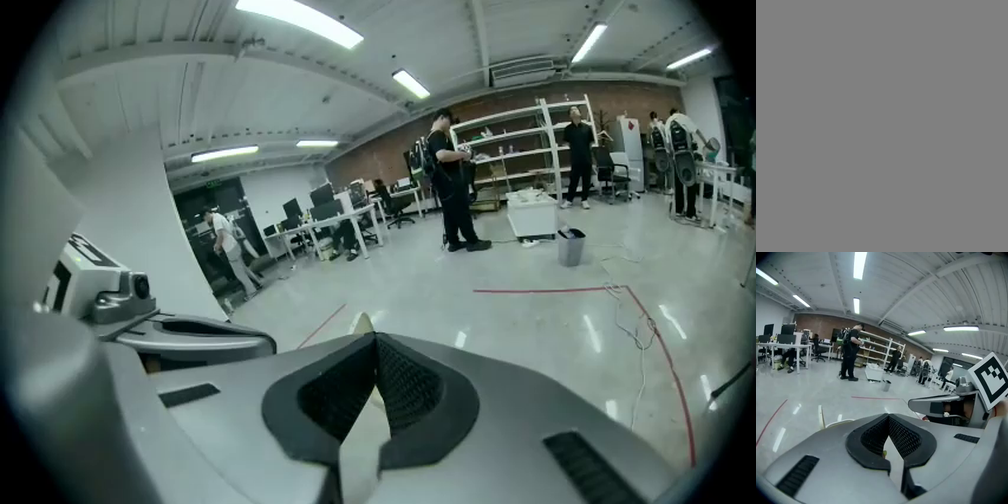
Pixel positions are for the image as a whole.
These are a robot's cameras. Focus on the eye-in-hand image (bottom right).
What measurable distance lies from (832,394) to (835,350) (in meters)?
3.552

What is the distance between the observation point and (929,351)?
5.093 metres

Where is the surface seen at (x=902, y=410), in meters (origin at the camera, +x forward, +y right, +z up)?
(1.394, 0.416, -0.652)

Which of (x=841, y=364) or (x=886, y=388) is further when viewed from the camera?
(x=841, y=364)

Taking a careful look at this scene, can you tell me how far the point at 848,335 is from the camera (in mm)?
1456

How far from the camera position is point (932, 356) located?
550.8cm

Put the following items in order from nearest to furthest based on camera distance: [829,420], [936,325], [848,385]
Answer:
[829,420], [848,385], [936,325]

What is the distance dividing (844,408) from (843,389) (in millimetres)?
566

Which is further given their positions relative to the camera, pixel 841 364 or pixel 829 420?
pixel 841 364

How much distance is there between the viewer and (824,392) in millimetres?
1229

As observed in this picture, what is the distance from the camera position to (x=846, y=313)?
308.0cm

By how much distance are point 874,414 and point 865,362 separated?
351.1cm

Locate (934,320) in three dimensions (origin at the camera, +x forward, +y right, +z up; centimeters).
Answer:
(199.2, 190.9, 218.3)

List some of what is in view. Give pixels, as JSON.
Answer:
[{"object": "upright lid", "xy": [820, 417]}]

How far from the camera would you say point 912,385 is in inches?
126.26

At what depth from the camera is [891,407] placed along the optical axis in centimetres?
139.0

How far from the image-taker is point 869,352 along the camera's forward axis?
420.8 cm

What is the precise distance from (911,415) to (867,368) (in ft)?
6.637
